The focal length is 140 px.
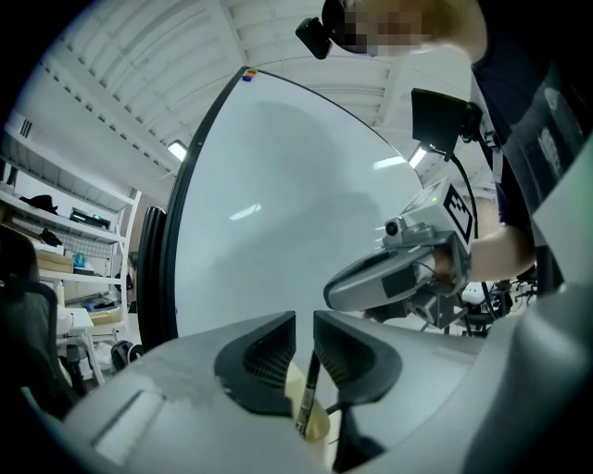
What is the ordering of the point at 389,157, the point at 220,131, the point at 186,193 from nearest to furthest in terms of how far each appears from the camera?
the point at 186,193
the point at 220,131
the point at 389,157

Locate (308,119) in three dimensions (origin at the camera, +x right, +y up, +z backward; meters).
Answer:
(0.020, 0.304, -0.285)

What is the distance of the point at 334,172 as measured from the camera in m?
0.272

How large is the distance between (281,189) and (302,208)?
0.143ft

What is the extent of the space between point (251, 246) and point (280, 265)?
4.2cm

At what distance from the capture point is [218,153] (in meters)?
0.167

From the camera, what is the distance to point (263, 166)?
197 mm

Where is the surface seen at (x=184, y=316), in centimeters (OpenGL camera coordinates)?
(-11.9, -7.8, -11.1)

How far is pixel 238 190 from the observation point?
171 millimetres

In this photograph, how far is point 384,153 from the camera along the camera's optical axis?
479 mm

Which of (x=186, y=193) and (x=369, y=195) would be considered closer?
(x=186, y=193)

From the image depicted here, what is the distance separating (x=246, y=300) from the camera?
0.473 feet

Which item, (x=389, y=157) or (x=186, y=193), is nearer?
(x=186, y=193)

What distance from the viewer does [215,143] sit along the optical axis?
0.167 m

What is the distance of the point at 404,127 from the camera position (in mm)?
1422

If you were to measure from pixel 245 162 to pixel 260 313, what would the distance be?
8.12 inches

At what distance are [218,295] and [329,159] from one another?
0.315 meters
